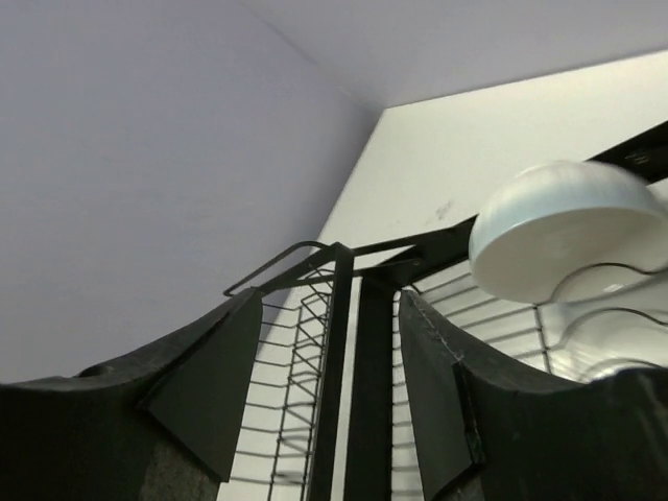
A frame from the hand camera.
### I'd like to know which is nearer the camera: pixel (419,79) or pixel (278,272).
pixel (419,79)

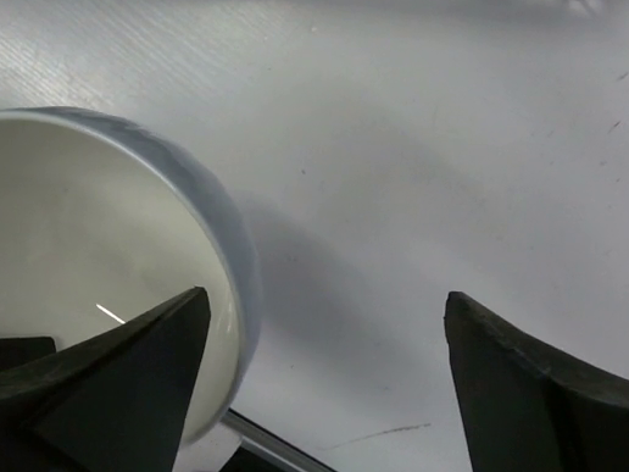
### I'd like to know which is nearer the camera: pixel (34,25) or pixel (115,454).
pixel (115,454)

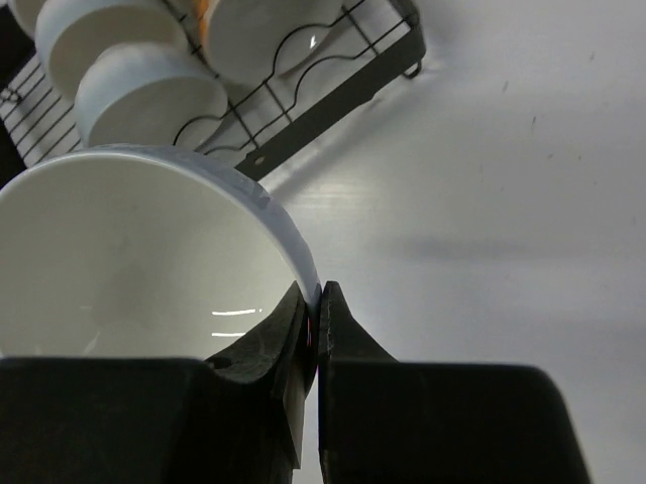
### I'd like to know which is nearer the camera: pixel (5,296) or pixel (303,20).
pixel (5,296)

